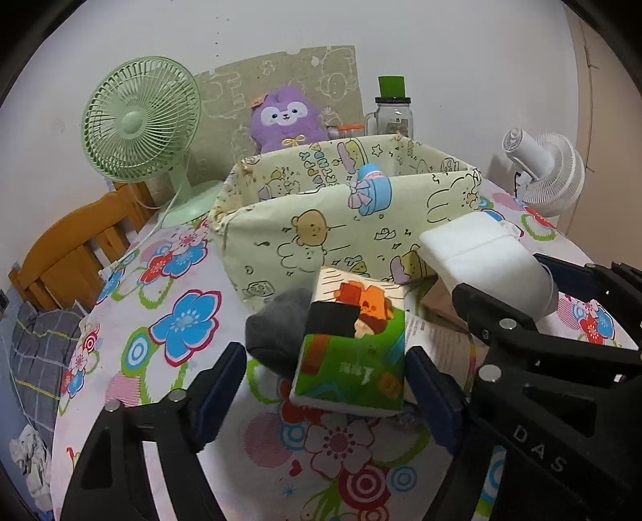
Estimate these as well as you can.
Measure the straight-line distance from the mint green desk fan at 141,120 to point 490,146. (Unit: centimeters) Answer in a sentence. The distance is about 89.9 cm.
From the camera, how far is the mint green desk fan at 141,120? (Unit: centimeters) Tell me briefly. Around 22.5 cm.
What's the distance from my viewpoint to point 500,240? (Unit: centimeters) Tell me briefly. Close to 12.6 cm.
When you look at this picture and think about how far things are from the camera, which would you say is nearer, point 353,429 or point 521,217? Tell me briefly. Looks like point 353,429.
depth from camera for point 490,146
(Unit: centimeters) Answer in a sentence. I'd estimate 57.6 cm.
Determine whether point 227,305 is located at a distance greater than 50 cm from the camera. nope
